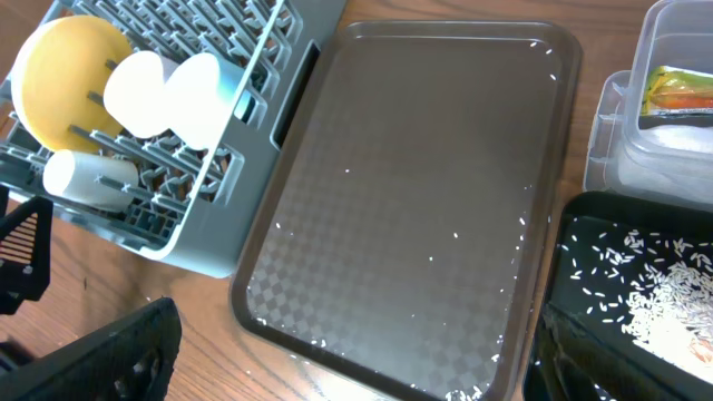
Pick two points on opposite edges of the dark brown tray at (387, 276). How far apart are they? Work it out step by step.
Actual size ≈ 30.0 cm
Edge pixels: (275, 169), (547, 225)
Apparent size = √((547 - 275)² + (225 - 169)²) = 278 px
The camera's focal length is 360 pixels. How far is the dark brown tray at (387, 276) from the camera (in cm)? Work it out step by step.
Depth = focal length · actual size / apparent size = 360 · 30.0 / 278 = 38.8 cm
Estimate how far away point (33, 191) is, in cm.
56.8
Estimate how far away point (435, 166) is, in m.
0.38
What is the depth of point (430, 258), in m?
0.35
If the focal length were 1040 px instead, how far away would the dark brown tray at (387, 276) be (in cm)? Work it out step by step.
Depth = focal length · actual size / apparent size = 1040 · 30.0 / 278 = 112.2 cm
